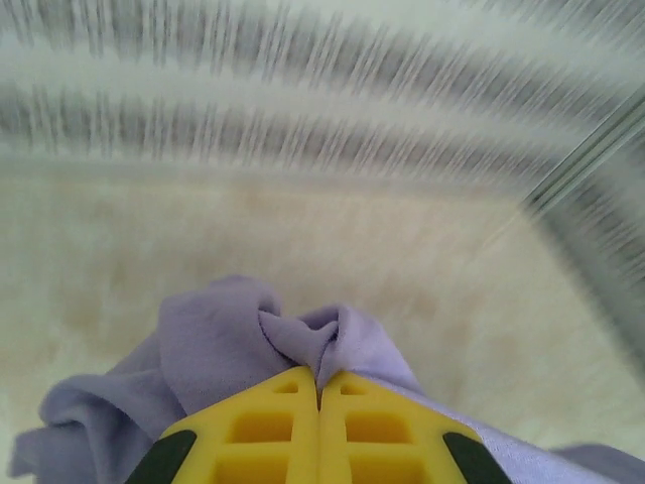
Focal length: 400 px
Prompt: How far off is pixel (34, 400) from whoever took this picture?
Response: About 34.8 cm.

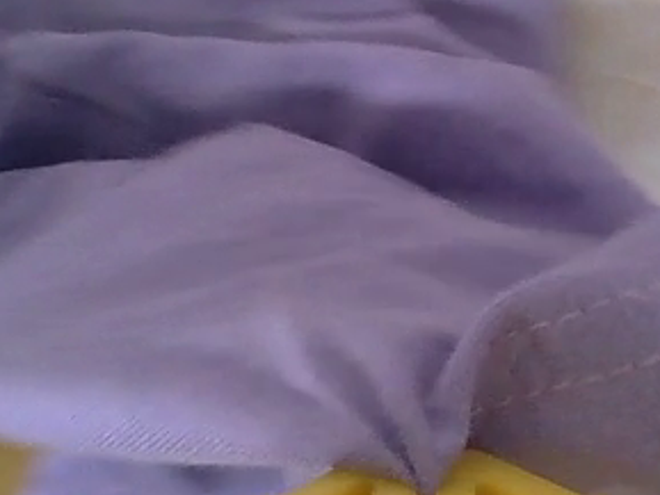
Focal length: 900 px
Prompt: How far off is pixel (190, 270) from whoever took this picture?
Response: About 13.2 cm.

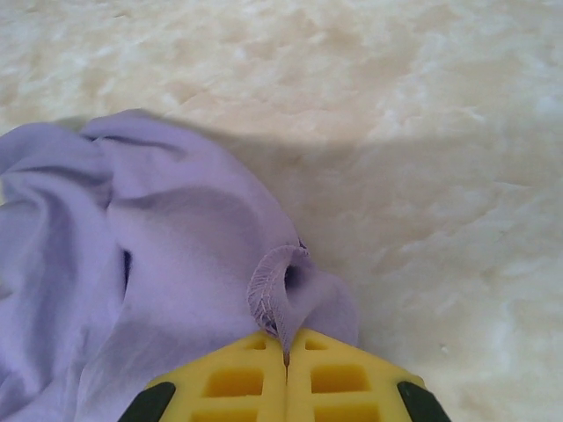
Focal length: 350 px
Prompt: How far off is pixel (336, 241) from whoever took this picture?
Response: About 26.6 cm.

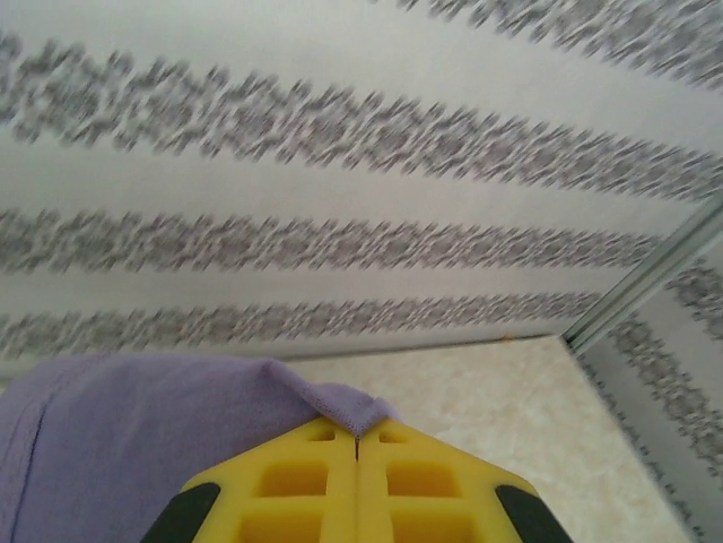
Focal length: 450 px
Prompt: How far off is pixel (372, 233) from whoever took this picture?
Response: About 47.2 cm.

